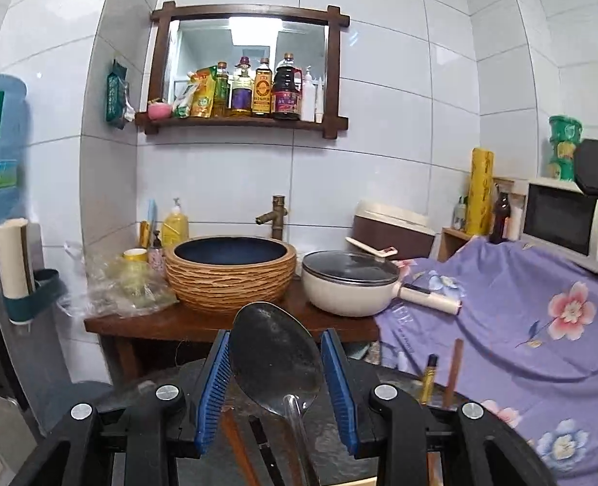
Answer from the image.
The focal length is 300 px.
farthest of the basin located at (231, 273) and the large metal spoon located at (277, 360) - the basin
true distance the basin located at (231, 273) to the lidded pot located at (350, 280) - 0.288m
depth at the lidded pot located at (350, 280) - 0.721m
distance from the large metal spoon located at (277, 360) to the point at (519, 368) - 0.763m
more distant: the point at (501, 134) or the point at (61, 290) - the point at (501, 134)
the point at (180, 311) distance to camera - 0.734m
